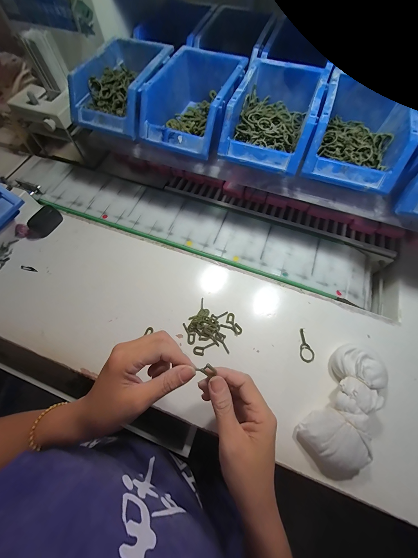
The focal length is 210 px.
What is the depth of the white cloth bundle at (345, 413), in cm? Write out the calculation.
Opposite edges: (377, 355), (320, 470)
Physical size ≈ 17.6 cm
Size in the image = √((377 − 320)² + (470 − 355)²) = 128 px
Depth = focal length × physical size ÷ size in the image = 210 × 17.6 ÷ 128 = 28.9 cm
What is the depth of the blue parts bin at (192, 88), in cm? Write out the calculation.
Opposite edges: (205, 50), (164, 149)
Physical size ≈ 18.2 cm
Size in the image = √((205 − 164)² + (149 − 50)²) = 107 px
Depth = focal length × physical size ÷ size in the image = 210 × 18.2 ÷ 107 = 35.7 cm
